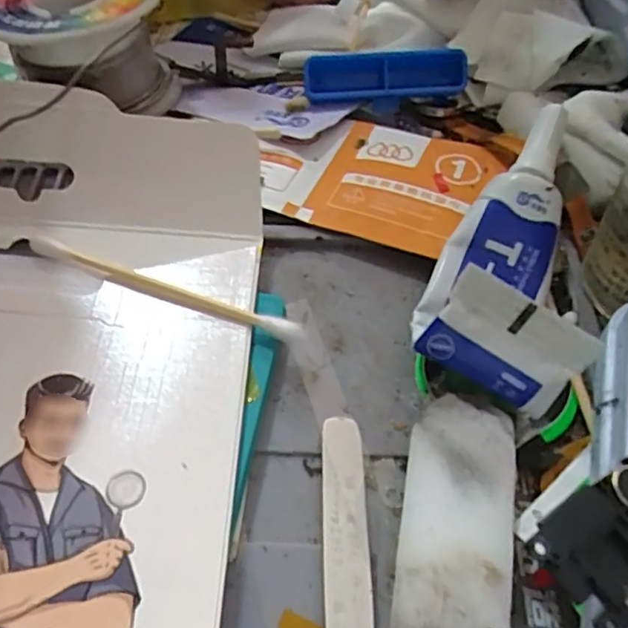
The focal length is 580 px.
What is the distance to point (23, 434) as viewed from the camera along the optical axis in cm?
11.7

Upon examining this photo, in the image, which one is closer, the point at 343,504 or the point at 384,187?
the point at 343,504

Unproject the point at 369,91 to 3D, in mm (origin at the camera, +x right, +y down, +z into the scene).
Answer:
(17, -70, 195)

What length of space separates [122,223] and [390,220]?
7.1cm

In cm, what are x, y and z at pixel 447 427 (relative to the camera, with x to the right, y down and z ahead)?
(2.7, 2.3, 11.6)

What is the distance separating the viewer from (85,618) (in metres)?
0.095

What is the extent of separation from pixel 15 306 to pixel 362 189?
96mm

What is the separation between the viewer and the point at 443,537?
103 millimetres

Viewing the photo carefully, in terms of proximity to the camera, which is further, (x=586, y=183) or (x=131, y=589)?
(x=586, y=183)

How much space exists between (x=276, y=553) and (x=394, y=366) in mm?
52

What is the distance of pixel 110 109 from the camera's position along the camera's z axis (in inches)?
6.01

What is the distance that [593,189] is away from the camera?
0.160m

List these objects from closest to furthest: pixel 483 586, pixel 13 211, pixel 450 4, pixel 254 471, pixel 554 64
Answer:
pixel 483 586
pixel 254 471
pixel 13 211
pixel 554 64
pixel 450 4

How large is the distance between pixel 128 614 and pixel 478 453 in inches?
2.81

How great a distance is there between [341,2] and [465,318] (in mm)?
159

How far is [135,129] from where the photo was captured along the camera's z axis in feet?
0.505

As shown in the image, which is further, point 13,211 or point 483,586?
point 13,211

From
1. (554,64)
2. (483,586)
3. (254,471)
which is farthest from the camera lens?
(554,64)

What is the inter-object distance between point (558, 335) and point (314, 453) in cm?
5.5

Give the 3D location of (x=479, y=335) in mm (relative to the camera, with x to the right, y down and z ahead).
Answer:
(32, 5, 113)

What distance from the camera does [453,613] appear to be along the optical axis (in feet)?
0.313

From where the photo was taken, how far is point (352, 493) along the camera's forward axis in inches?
4.64

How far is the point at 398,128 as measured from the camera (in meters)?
0.189
